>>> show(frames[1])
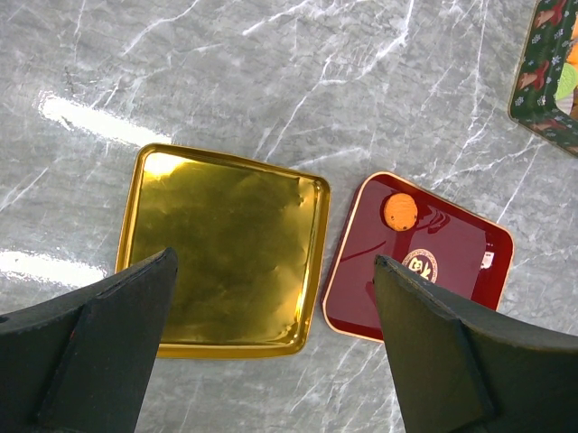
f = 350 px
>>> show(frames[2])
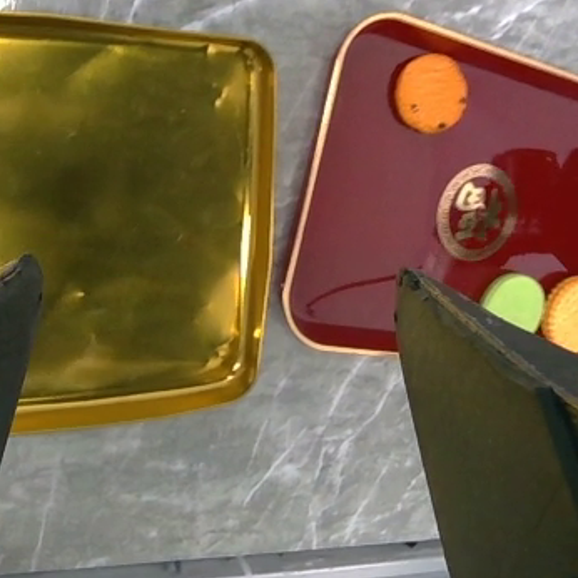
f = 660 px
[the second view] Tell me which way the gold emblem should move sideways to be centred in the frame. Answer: left
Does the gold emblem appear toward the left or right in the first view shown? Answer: right
